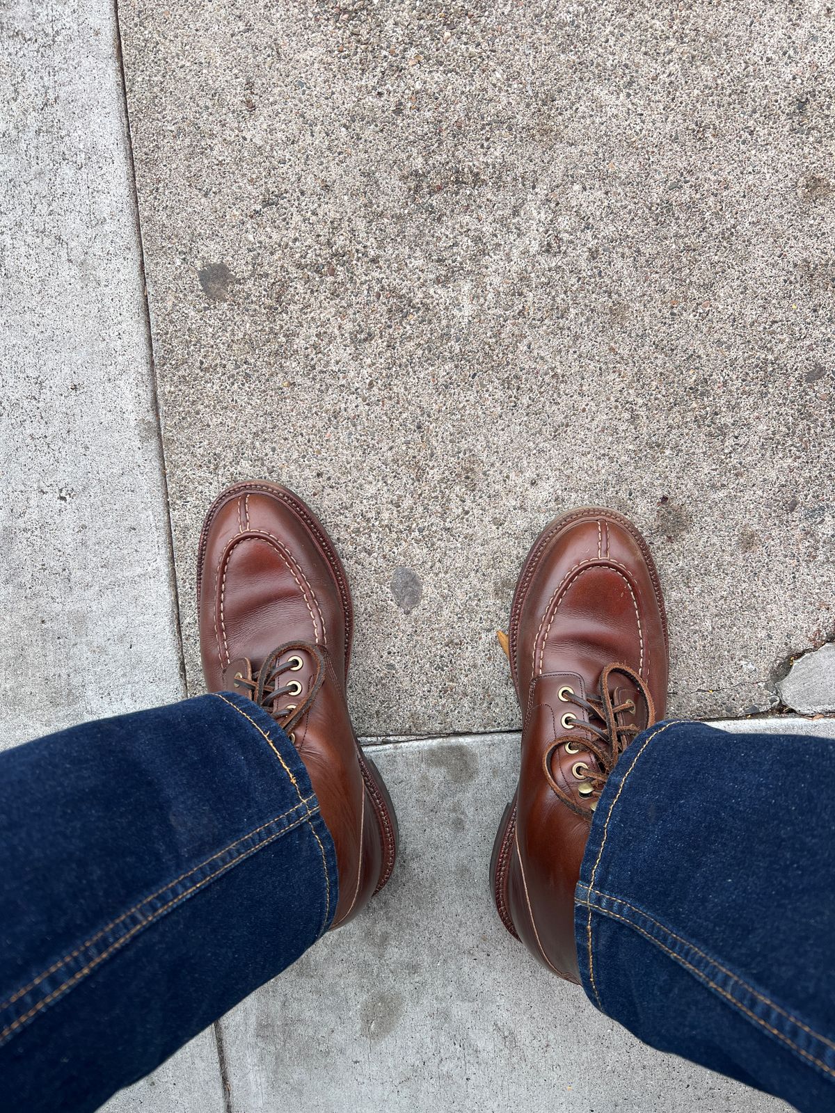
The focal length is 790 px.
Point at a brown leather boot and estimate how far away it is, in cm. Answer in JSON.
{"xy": [575, 711], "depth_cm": 52.4}
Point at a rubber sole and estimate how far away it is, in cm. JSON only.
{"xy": [513, 634], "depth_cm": 55.2}
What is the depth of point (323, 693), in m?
0.514
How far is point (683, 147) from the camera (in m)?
0.539
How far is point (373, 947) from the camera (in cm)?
56.1
